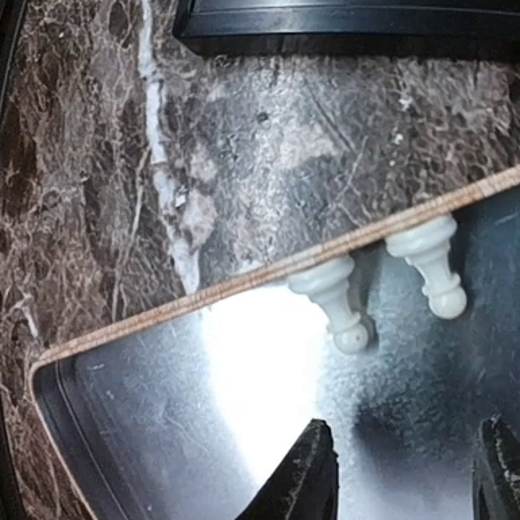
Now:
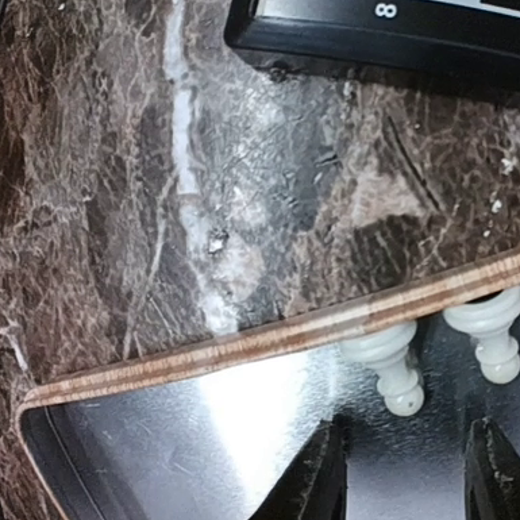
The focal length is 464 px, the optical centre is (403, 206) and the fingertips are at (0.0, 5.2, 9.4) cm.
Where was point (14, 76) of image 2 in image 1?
[26, 93]
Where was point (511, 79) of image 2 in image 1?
[382, 25]
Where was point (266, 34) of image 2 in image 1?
[199, 25]
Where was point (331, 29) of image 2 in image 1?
[244, 13]
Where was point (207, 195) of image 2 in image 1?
[172, 161]
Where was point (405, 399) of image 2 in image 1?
[351, 334]
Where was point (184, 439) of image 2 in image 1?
[175, 391]
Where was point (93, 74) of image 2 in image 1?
[87, 82]
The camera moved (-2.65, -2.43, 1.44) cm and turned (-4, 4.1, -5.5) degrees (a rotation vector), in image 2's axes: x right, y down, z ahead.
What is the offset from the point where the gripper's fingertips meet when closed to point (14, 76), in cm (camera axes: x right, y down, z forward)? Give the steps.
Match in image 1: (26, 93)
Lens distortion: too large to triangulate
Depth by eye ≈ 9.6 cm
Right of the camera ≈ -11.1 cm
Down from the camera ≈ -3.7 cm
Offset = (right, down, depth) - fingertips = (-11.1, -3.7, 9.6) - (0.0, 5.2, 9.4) = (-11.1, -8.9, 0.2) cm
Would closing now pinch that exact spot? no
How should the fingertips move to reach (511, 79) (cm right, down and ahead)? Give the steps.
Match in image 1: (382, 25)
Lens distortion: small
Without the rotation = (382, 25) rotated by (4, -4.1, 5.5) degrees = (367, -17)
Parallax in x = 367 - 511 = -144 px
Pixels from centre = 367 - 403 = -36 px
Depth = (focal length · move right - pixels from centre · move ahead) / parallax = (464 · (-2.65) - (-36) · 1.44) / (-144) = (-1229.6 - (-51.84)) / (-144) = -1177.76 / (-144) = 8.2 cm
Right of the camera ≈ 2.0 cm
Down from the camera ≈ -2.4 cm
Offset = (right, down, depth) - fingertips = (2.0, -2.4, 8.2) - (0.0, 5.2, 9.4) = (2.0, -7.6, -1.2) cm
Would closing now pinch that exact spot? no
